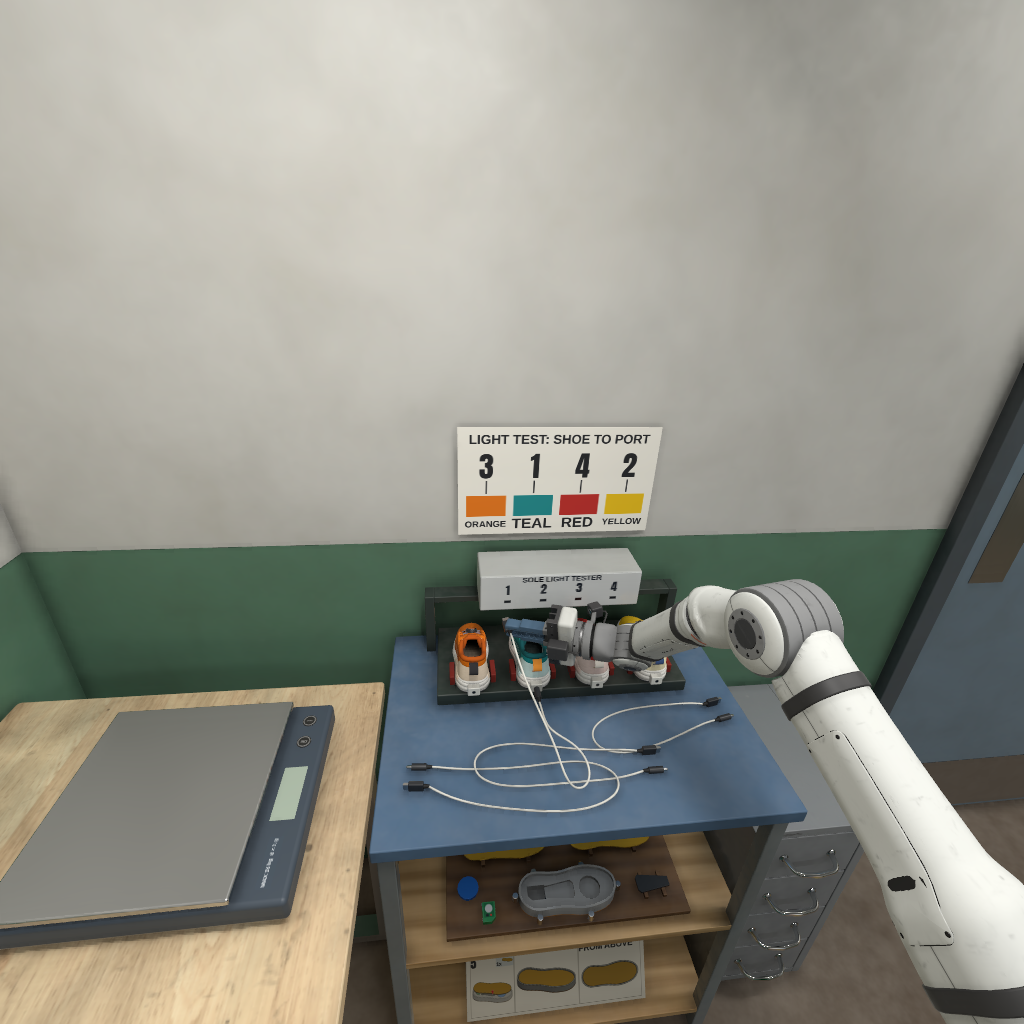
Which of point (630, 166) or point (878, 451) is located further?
point (878, 451)

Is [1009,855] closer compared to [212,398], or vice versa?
[212,398]

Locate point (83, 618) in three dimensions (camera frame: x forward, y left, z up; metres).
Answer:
(1.121, 0.918, -0.228)

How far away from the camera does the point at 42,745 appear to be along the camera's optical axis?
93.7cm

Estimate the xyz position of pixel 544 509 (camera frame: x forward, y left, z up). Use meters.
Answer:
(1.129, -0.070, 0.005)

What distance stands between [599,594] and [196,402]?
860mm

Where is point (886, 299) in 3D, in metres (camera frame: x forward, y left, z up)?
(1.018, -0.728, 0.413)

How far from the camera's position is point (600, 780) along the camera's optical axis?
0.912 m

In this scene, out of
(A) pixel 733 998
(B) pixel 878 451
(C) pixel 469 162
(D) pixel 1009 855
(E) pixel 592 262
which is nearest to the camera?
(C) pixel 469 162

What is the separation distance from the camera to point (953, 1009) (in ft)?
1.317

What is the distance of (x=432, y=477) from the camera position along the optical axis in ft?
3.522

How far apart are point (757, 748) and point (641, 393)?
0.715 m

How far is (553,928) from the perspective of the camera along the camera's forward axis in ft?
3.429

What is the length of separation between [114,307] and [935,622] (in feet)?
6.490

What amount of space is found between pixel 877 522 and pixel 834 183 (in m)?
0.759

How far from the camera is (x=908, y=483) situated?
121.8cm

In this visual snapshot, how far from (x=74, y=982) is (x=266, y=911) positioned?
22.6 cm

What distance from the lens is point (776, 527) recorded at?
4.036 feet

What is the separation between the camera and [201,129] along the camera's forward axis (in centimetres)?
78.2

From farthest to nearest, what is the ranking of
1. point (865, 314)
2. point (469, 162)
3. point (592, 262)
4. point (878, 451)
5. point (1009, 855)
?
point (1009, 855), point (878, 451), point (865, 314), point (592, 262), point (469, 162)

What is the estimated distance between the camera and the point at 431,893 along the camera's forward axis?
1.099 meters

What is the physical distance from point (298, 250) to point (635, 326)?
23.77 inches

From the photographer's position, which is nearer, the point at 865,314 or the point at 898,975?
the point at 865,314
